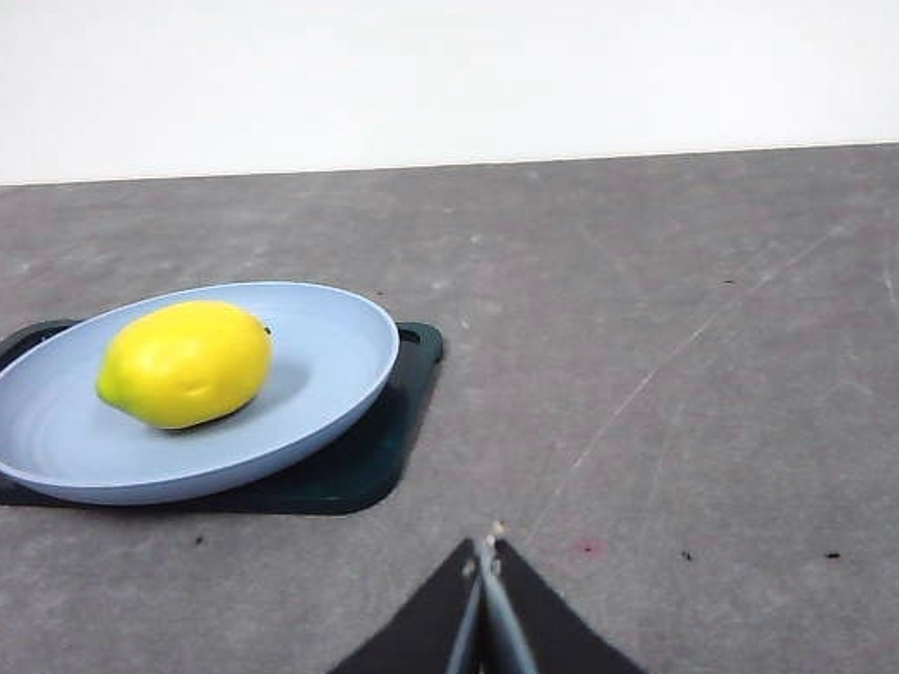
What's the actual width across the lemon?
It measures about 5.4 cm.
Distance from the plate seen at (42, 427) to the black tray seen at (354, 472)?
Roughly 16.0 cm.
